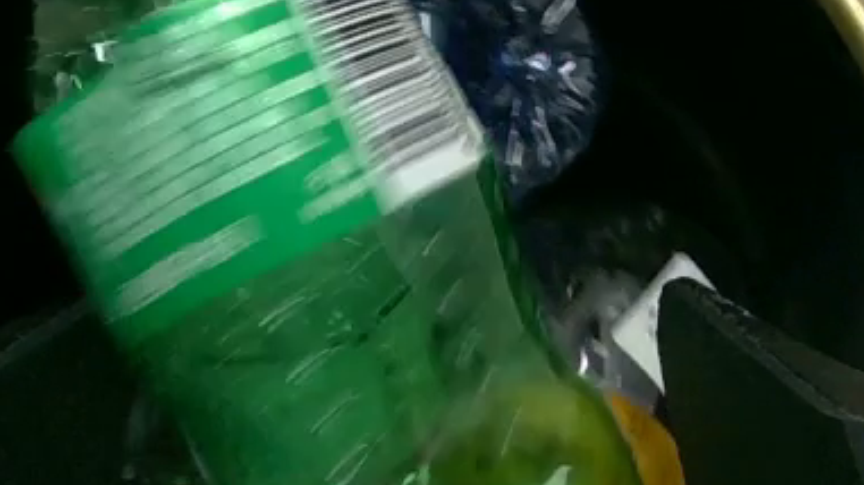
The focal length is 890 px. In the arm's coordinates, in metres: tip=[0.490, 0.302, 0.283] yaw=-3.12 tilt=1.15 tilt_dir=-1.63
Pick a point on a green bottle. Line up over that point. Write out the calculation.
Green bottle: at (255, 159)
Where the gripper would land: (397, 295)
Offset right in the picture ≈ -0.024 m
Offset up in the picture ≈ 0.008 m
Picture right, in the arm's axes = (cos(yaw), sin(yaw)) = (cos(-3.12), sin(-3.12)) = (-1.000, -0.022)
Picture up, in the arm's axes = (-sin(yaw), cos(yaw)) = (0.022, -1.000)
Move = offset right × picture right + offset up × picture up = -0.024 × (-1.000, -0.022) + 0.008 × (0.022, -1.000) = (0.024, -0.007) m
Target = tip + move = (0.490, 0.302) + (0.024, -0.007) = (0.514, 0.295) m
Length of the move = √(0.024² + (-0.007)²) = 0.025 m
Already lined up (within 0.02 m)? 0.025 ≥ 0.02, so no
